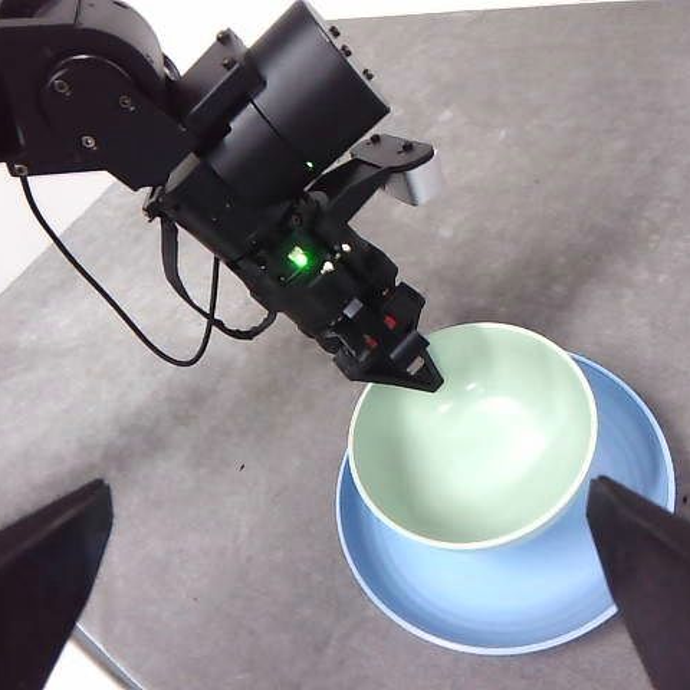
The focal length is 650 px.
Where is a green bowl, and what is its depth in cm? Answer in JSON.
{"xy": [467, 466], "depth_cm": 39.1}
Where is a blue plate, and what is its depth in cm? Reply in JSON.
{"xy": [531, 595], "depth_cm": 35.8}
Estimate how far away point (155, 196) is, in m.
0.309
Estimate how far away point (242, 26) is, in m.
1.003
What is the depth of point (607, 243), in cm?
49.7
